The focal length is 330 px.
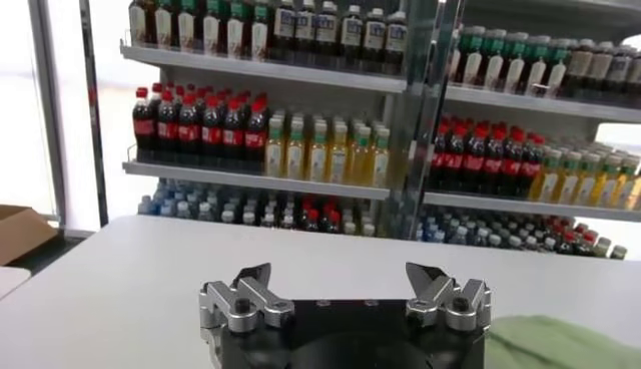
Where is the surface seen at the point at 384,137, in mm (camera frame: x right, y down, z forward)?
(214, -174, 1116)

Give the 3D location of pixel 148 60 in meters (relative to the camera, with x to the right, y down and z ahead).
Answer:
(-0.534, -0.400, 1.019)

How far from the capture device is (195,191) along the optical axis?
1.260 m

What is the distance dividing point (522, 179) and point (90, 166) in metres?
2.046

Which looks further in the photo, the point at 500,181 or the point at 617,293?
the point at 500,181

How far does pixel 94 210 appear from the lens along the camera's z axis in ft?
6.006

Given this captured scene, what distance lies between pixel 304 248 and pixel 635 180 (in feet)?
4.389

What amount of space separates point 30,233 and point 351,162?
1.693m

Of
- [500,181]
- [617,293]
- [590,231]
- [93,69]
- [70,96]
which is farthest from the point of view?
[70,96]

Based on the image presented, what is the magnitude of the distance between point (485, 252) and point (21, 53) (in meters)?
2.142

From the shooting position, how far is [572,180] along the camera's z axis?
117.8 cm

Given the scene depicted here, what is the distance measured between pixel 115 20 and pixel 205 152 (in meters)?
0.946

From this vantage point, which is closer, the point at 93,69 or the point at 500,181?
the point at 93,69

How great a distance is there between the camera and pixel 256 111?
1079mm

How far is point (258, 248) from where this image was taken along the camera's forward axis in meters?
0.530

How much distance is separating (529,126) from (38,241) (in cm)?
245.6

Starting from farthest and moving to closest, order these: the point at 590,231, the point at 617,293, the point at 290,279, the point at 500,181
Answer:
the point at 590,231 → the point at 500,181 → the point at 617,293 → the point at 290,279

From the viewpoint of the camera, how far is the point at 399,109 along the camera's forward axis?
112.3cm

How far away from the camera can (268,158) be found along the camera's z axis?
1113mm

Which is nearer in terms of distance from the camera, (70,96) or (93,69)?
(93,69)

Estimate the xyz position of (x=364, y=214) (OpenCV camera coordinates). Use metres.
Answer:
(0.171, 0.096, 1.305)

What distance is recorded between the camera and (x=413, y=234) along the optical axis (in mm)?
1072

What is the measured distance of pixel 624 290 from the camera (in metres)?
0.542
